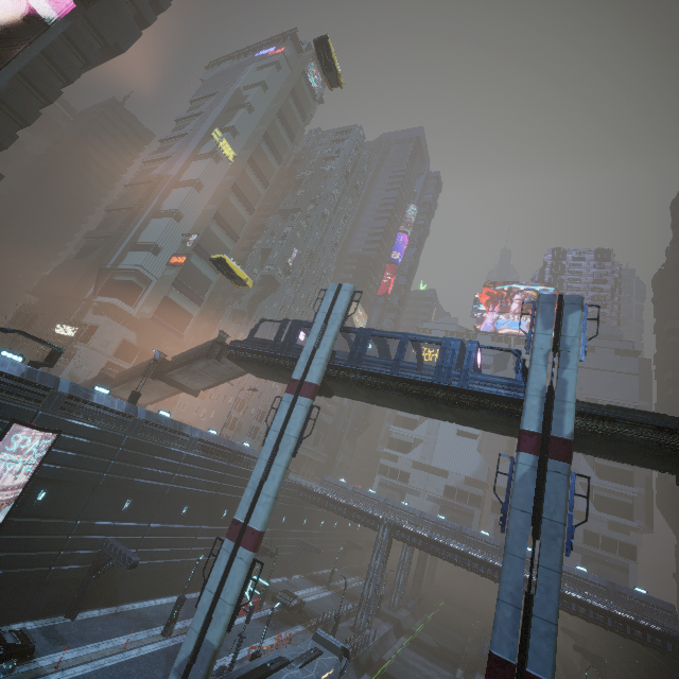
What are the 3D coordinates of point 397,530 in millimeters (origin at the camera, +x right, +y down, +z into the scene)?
(6823, 22598, 40062)

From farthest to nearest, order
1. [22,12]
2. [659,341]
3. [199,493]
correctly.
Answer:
[659,341] → [22,12] → [199,493]

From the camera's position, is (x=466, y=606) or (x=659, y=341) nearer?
(x=466, y=606)

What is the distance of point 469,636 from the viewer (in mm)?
52344

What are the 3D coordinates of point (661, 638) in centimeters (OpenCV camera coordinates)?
(2753, 2554, 2903)

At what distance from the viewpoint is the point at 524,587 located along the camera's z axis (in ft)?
110

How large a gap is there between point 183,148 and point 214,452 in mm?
51881

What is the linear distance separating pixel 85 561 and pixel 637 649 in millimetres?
53946

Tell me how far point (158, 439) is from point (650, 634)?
150ft

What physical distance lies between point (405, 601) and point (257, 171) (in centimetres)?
7569

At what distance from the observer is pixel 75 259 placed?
52562 mm

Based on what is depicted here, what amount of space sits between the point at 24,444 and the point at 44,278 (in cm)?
4664

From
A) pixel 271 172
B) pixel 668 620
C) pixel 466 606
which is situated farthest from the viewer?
pixel 466 606

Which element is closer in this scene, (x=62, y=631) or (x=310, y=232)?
(x=62, y=631)

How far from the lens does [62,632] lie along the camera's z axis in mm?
21547

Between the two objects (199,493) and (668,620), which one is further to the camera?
(668,620)

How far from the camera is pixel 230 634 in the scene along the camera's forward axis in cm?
2820

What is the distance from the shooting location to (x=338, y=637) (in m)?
35.0

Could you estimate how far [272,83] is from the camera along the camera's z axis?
2359 inches

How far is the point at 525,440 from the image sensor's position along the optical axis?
1619 centimetres

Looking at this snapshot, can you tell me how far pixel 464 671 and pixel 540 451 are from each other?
41956 millimetres

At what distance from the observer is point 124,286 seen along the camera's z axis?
1726 inches

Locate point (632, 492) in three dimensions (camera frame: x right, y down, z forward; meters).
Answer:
(55.22, 28.86, 63.91)
